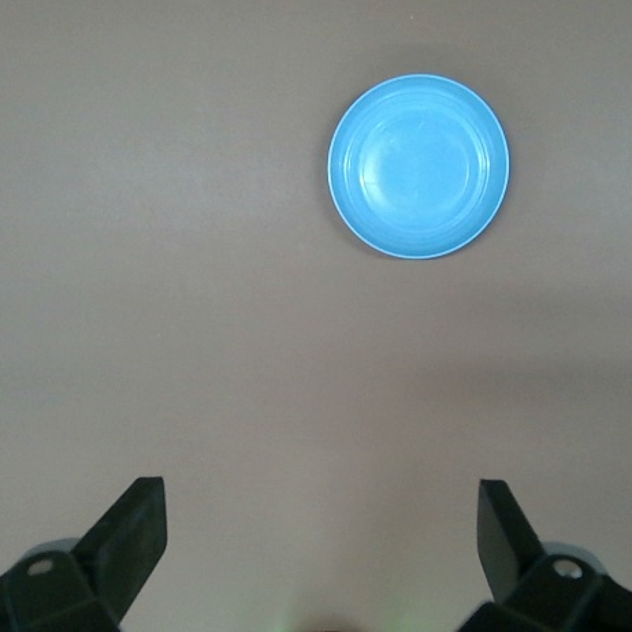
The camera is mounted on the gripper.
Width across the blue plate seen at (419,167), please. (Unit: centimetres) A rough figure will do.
Approximately 20 cm.
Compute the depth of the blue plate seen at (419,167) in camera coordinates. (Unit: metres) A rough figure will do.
Approximately 0.60 m.
